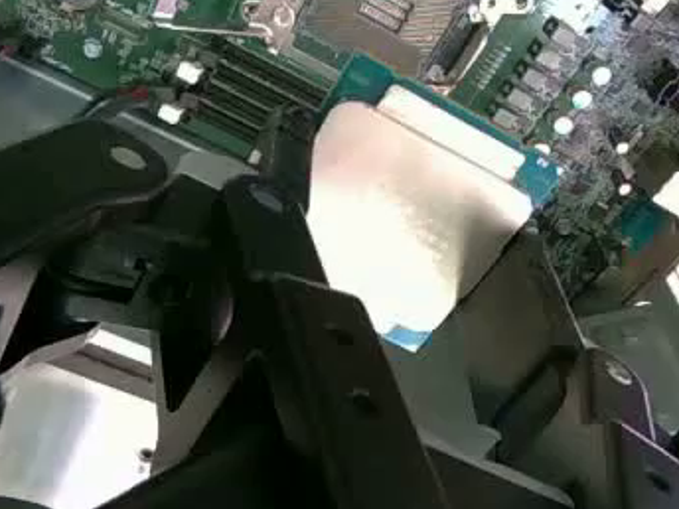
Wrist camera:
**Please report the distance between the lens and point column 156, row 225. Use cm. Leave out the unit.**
10.6

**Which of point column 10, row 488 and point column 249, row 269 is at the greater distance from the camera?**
point column 10, row 488

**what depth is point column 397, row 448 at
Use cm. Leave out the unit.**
7.6

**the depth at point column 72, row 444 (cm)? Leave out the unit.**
41.1

